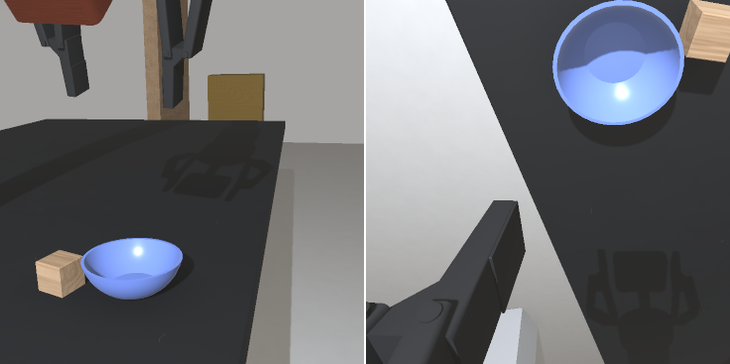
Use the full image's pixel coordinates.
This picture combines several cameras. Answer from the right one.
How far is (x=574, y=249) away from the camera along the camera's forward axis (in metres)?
0.47

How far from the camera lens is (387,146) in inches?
48.24

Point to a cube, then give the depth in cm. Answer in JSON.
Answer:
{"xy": [709, 30], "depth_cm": 19.7}

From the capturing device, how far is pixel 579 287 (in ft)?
1.83

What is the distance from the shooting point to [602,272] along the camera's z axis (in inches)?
20.37

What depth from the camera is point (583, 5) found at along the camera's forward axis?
0.740 ft

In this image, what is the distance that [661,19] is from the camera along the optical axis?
0.640ft

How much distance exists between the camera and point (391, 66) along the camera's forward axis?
3.272 feet

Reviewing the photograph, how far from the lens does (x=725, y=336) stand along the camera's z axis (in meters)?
0.76

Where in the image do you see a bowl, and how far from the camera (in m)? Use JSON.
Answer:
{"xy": [618, 62], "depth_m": 0.251}
